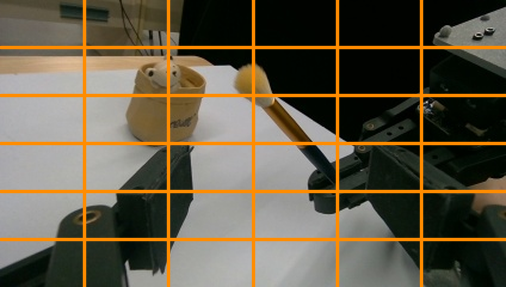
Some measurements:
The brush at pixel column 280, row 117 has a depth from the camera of 11.3 cm.
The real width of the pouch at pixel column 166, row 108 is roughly 7.4 cm.
